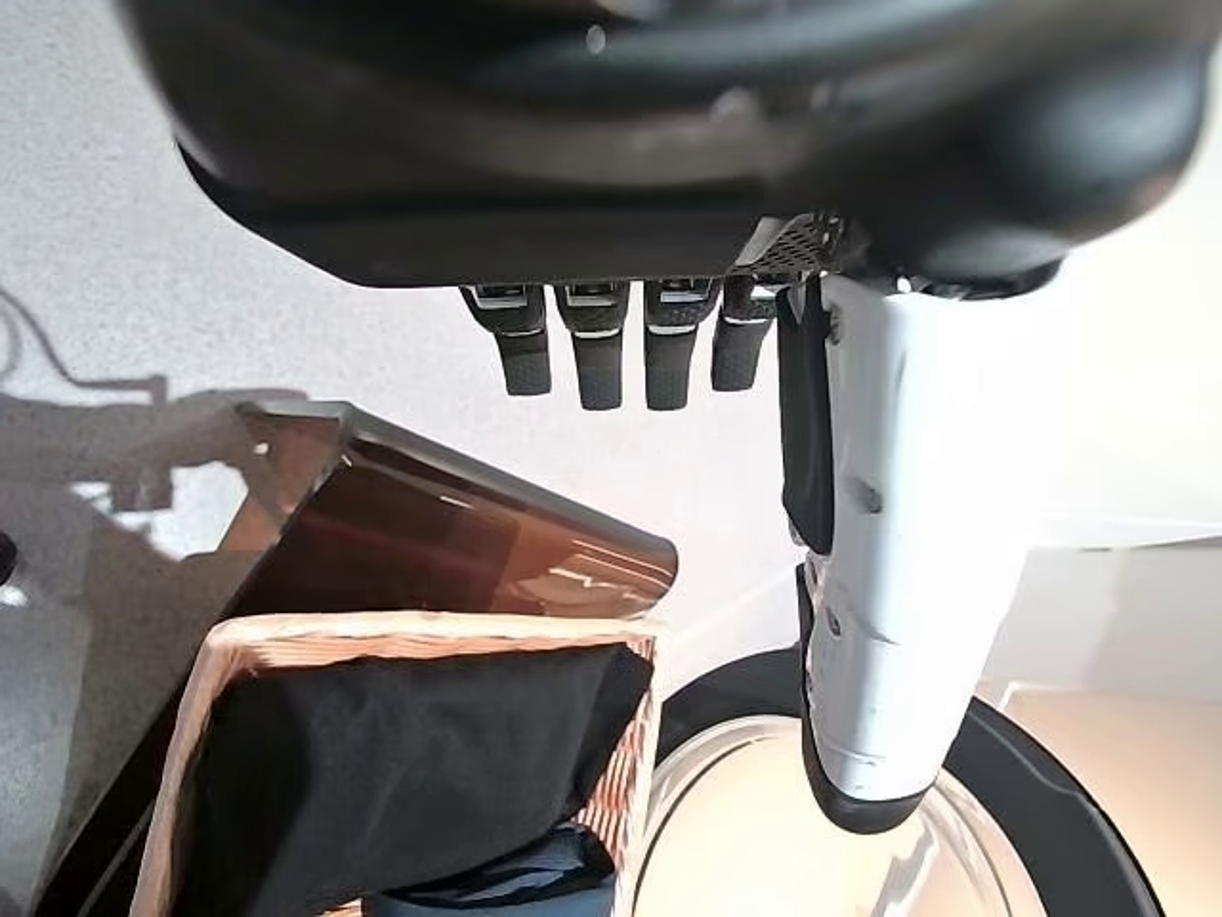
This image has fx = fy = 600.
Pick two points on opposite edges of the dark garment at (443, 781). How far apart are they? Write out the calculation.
Physical size ≈ 20.6 cm
Opposite edges: (184, 797), (600, 772)
Size in the image = sqrt((600 - 184)^2 + (797 - 772)^2) = 417 px
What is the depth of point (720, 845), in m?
0.476
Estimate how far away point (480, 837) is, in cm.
29.9
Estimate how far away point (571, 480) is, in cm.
83.5
